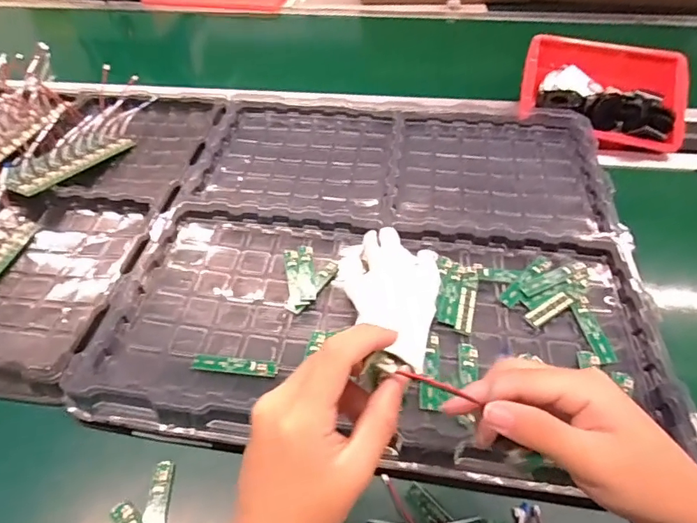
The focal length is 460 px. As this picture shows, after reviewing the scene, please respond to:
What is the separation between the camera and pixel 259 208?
574 mm

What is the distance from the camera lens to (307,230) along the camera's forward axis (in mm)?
587

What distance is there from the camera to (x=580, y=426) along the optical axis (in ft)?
0.760

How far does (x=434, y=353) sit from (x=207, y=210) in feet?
1.115

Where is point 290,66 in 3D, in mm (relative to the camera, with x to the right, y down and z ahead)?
(-184, -613, 1432)

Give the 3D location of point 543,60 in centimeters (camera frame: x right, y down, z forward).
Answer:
(33.3, -34.3, 79.2)

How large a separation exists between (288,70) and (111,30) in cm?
51.7

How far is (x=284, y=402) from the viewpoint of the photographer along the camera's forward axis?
0.206m

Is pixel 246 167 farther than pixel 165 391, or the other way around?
pixel 246 167

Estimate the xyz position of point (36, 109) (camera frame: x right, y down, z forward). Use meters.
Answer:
(-0.522, -0.254, 0.747)

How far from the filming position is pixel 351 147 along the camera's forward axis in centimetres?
69.6

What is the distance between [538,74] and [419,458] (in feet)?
2.216

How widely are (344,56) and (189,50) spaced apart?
511 millimetres

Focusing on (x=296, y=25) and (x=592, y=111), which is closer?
(x=592, y=111)

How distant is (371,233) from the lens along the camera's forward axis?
0.556 metres

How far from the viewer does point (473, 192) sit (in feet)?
2.077

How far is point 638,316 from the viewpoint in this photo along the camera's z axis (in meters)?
0.475

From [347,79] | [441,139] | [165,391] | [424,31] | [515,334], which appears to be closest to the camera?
[165,391]

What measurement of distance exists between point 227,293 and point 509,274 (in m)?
0.323

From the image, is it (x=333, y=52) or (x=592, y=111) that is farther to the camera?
(x=333, y=52)

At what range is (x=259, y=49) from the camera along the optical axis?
55.87 inches

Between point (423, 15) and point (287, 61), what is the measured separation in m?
0.446

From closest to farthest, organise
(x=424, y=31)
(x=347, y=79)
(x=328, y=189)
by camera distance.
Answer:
(x=328, y=189)
(x=424, y=31)
(x=347, y=79)
